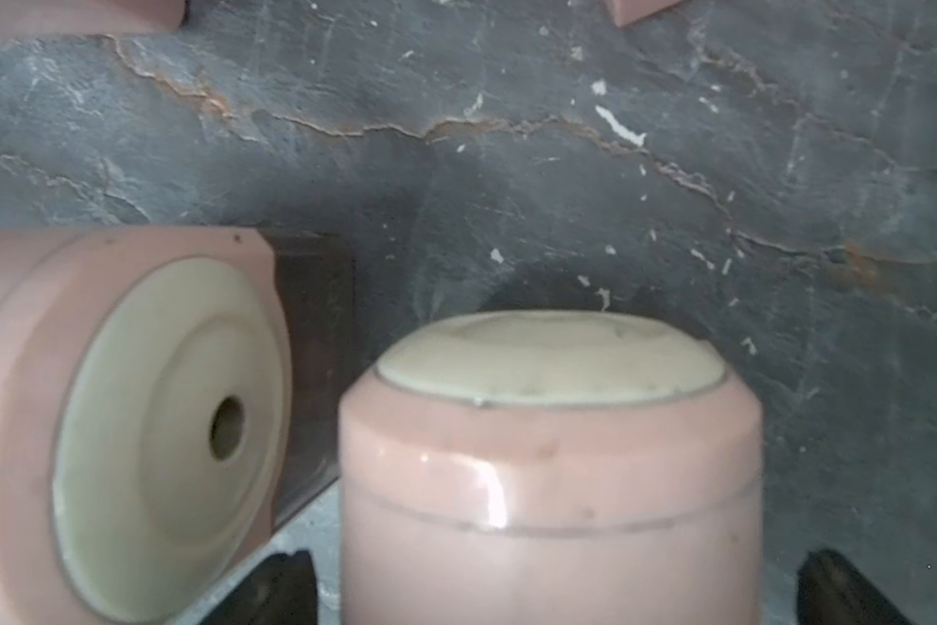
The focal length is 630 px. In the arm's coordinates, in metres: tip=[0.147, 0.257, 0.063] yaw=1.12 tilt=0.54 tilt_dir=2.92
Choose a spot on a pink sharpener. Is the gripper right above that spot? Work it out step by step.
Pink sharpener: at (549, 472)
Going straight down, the gripper lands at: (556, 584)
Gap right in the picture ≈ 0.004 m
Gap up in the picture ≈ 0.026 m
Picture right, in the arm's axes = (cos(yaw), sin(yaw)) = (cos(1.12), sin(1.12)) = (0.436, 0.900)
Picture up, in the arm's axes = (-sin(yaw), cos(yaw)) = (-0.900, 0.436)
Move = gap right × picture right + gap up × picture up = 0.004 × (0.436, 0.900) + 0.026 × (-0.900, 0.436) = (-0.022, 0.015) m
Goal = tip + move = (0.147, 0.257) + (-0.022, 0.015) = (0.125, 0.272) m
Length of the move = √((-0.022)² + 0.015²) = 0.027 m
Lined up (within 0.02 m)? 0.027 ≥ 0.02, so no
